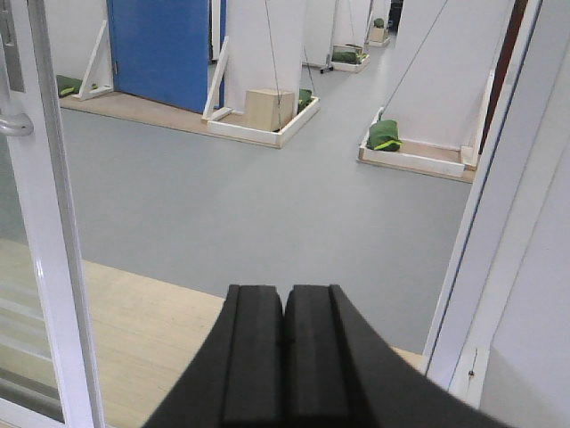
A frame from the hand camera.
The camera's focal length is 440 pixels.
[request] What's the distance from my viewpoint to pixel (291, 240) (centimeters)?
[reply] 187.4
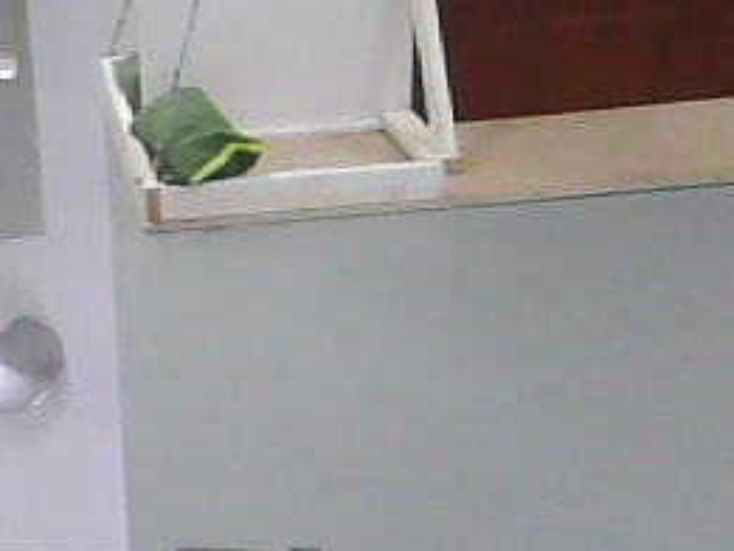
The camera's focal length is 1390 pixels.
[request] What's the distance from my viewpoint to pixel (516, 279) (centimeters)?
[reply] 254.3
